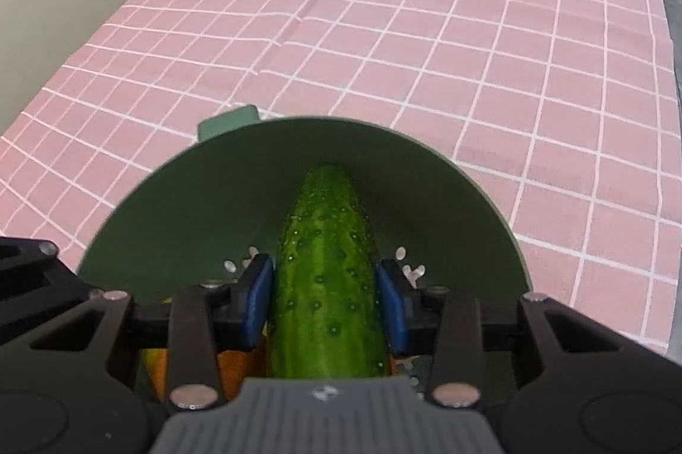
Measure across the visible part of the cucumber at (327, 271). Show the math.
Actual size ≈ 3.0 cm
Opposite edges: (276, 273), (374, 270)
Size in pixels = √((374 - 276)² + (273 - 270)²) = 98 px
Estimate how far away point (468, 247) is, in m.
0.18
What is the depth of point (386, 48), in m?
0.35
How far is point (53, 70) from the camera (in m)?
0.48
